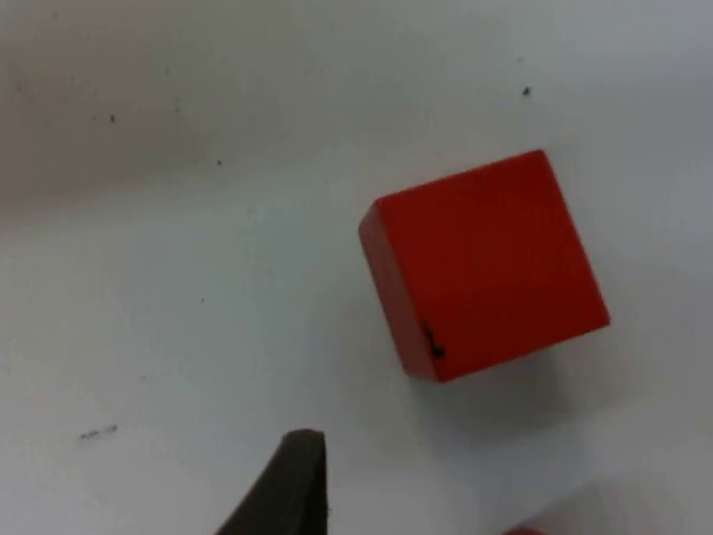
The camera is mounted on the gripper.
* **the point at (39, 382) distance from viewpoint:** 21 cm
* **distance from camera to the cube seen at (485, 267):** 19 cm
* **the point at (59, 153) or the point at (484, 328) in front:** The point at (484, 328)
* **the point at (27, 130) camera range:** 22 cm
